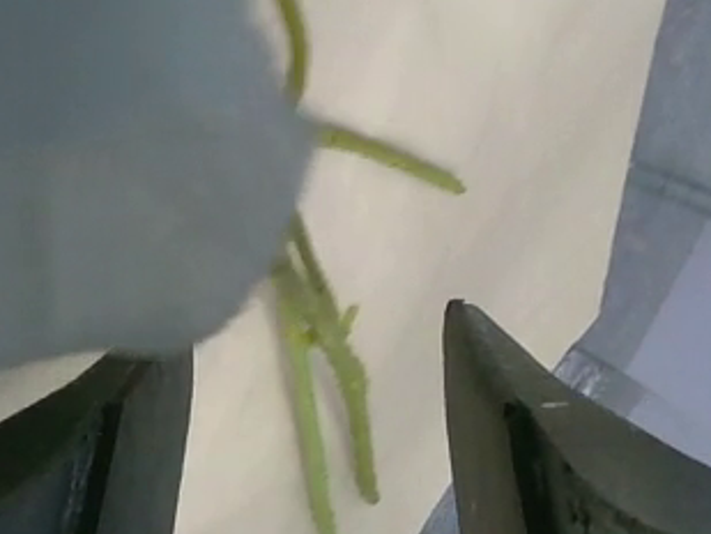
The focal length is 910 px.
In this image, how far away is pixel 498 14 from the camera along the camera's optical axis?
245 mm

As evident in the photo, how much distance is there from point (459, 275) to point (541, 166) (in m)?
0.05

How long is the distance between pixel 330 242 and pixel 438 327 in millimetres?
105

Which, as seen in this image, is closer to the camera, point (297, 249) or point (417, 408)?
point (297, 249)

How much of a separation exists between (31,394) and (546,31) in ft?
0.64

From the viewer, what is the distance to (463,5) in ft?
0.74

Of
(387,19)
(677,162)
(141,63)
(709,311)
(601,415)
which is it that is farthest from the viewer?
(709,311)

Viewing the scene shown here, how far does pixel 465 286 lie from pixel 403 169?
0.10m

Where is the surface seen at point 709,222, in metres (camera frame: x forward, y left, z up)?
(0.874, -0.340, 0.044)

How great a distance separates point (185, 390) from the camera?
0.14 metres

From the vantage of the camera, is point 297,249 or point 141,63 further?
point 297,249

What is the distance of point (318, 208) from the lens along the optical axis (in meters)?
0.21

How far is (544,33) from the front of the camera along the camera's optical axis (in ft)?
0.91

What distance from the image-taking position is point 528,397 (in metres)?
0.11

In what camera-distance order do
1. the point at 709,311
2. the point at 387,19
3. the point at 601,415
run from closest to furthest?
the point at 601,415 → the point at 387,19 → the point at 709,311

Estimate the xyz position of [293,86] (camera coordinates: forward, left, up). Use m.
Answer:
(0.178, 0.012, 0.036)

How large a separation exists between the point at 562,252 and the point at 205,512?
21.8cm

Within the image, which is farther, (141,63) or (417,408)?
(417,408)

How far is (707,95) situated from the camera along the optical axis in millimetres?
567

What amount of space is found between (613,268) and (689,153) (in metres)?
0.11

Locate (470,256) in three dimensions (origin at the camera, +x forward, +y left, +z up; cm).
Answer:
(31.3, -3.9, 0.4)

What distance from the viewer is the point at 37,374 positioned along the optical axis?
0.15 m

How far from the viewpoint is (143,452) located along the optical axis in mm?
110
